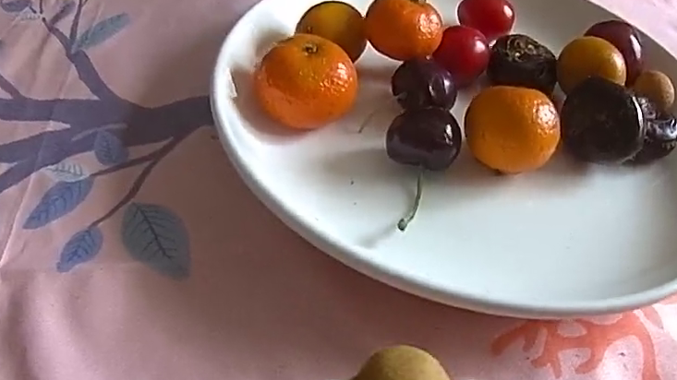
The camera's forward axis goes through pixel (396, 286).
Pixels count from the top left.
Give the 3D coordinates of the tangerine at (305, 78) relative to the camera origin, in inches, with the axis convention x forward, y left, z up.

8.8, 1.5, 2.8

